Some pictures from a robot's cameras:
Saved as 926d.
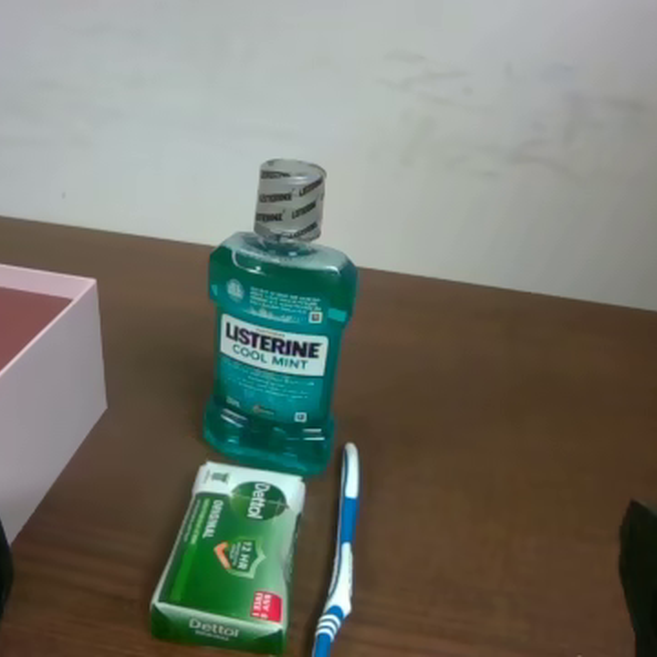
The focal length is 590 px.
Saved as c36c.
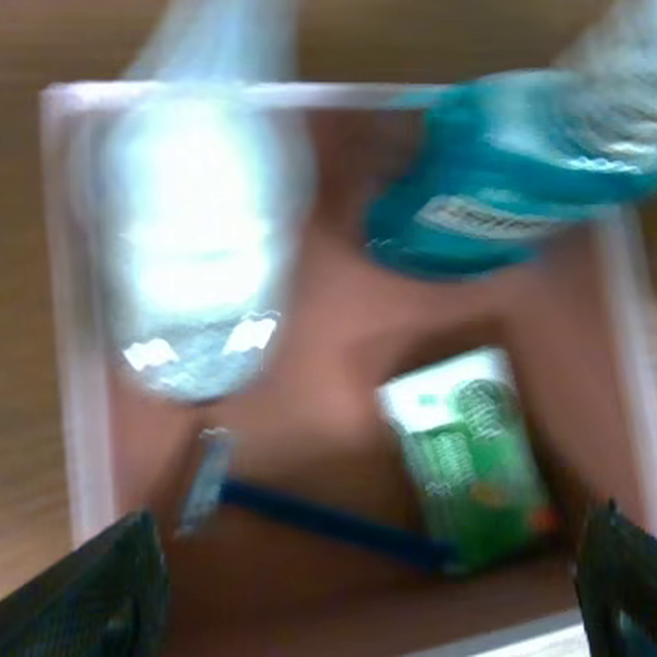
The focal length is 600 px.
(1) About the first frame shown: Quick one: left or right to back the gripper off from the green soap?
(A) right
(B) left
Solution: A
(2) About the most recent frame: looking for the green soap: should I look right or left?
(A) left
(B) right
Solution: B
